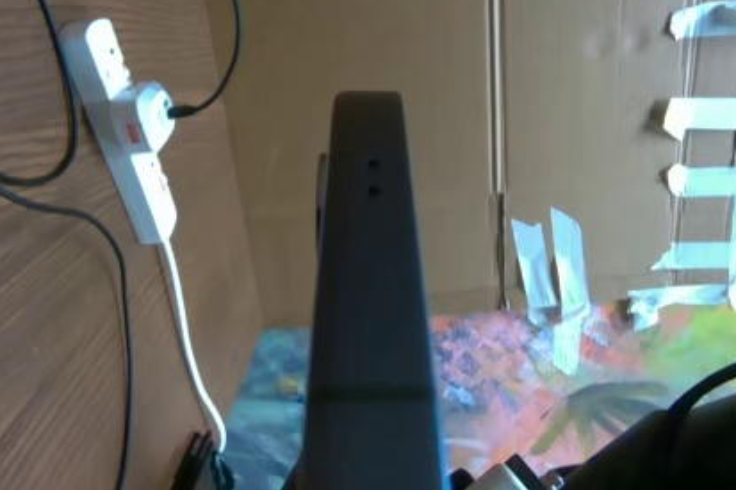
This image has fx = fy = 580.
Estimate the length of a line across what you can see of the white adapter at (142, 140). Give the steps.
Real size ~ 20.2 cm
Opposite edges: (93, 22), (176, 221)
Apparent size = sqrt((176 - 93)**2 + (221 - 22)**2) = 216 px
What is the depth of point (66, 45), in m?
0.453
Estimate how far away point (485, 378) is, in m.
1.160
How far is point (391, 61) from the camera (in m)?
0.922
